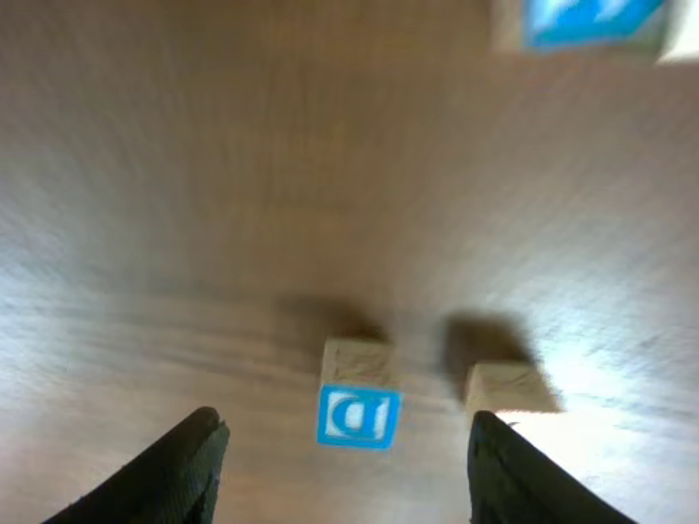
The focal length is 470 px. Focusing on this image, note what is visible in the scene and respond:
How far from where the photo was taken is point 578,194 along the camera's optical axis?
0.17 meters

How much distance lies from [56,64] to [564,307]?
20.9 centimetres

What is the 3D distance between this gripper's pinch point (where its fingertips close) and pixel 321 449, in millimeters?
146

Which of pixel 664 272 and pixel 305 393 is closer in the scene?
pixel 664 272

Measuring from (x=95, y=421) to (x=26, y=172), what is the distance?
0.12 meters

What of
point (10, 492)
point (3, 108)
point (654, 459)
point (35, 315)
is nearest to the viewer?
point (3, 108)

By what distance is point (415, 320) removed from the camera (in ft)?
0.65

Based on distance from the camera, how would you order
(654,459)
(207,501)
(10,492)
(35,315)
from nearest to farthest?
(207,501) → (35,315) → (654,459) → (10,492)

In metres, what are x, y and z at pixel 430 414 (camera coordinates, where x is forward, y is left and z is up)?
(0.218, -0.037, -0.070)

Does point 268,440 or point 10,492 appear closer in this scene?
point 268,440

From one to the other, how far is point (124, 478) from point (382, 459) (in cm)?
18.5

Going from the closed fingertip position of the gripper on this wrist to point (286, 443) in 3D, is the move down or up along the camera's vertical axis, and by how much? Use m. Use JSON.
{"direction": "down", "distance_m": 0.053}

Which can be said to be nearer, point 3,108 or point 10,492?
point 3,108

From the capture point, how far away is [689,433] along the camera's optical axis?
0.22m

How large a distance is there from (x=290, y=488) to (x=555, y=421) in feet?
0.44

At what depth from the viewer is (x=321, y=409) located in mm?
179

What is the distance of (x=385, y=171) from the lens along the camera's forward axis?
17.1 centimetres

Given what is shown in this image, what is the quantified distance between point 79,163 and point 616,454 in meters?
0.27

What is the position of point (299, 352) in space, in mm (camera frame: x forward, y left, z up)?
(205, 22, -40)

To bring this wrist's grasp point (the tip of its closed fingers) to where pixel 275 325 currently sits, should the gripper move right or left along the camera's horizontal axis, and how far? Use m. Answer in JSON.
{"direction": "left", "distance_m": 0.029}

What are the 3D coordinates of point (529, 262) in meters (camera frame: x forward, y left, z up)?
(0.184, -0.070, 0.000)

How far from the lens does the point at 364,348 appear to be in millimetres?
197

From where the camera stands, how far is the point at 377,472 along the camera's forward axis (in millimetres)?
234

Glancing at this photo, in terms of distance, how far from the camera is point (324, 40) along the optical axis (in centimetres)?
15.3

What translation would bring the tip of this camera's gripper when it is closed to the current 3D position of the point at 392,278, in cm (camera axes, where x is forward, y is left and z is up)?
(9.4, -1.9, 2.8)

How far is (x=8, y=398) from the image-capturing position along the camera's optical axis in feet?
0.73

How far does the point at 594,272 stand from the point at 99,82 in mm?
196
